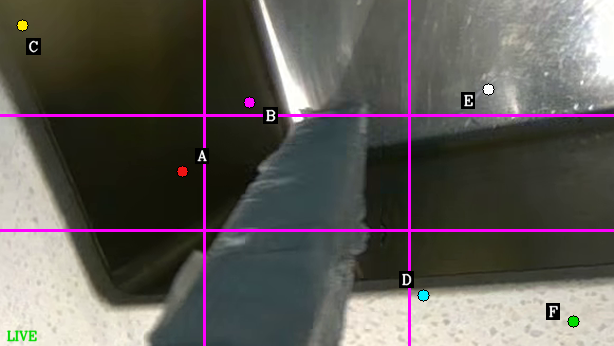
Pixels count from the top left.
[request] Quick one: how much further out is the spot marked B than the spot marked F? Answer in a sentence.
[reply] I'd say 28.6 centimetres.
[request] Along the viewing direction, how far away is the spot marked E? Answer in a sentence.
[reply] The spot marked E sits about 48.2 centimetres away.
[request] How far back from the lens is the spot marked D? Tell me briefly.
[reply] Roughly 30.7 centimetres.
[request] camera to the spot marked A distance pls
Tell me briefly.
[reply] Looks like 50.1 centimetres.
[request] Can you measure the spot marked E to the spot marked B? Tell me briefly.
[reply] ~18.8 centimetres
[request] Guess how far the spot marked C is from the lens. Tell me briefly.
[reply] Close to 43.7 centimetres.
